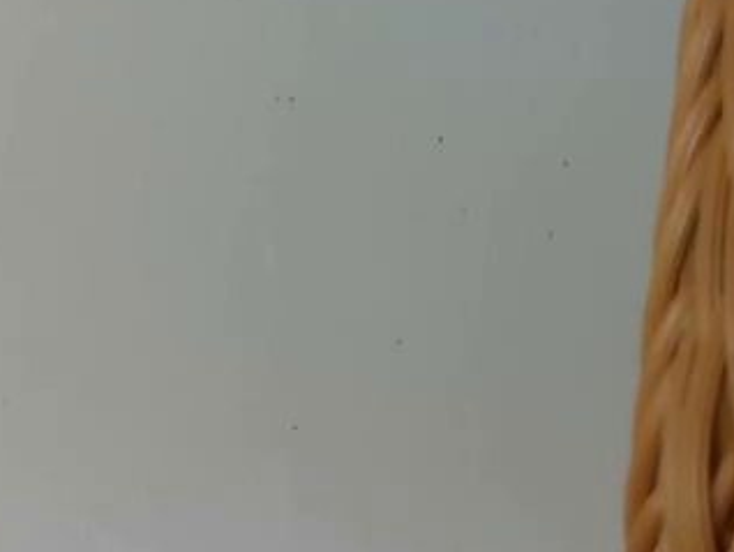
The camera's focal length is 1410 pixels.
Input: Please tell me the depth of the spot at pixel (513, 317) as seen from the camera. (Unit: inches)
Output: It's 11.3 inches away.
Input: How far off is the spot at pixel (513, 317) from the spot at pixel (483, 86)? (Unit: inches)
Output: Roughly 1.9 inches.
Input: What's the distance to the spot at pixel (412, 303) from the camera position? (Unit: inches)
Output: 10.9 inches from the camera.
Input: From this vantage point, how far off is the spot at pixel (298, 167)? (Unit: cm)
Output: It's 26.9 centimeters away.
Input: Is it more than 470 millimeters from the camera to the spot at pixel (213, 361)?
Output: Nope
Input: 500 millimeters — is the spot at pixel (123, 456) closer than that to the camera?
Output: Yep
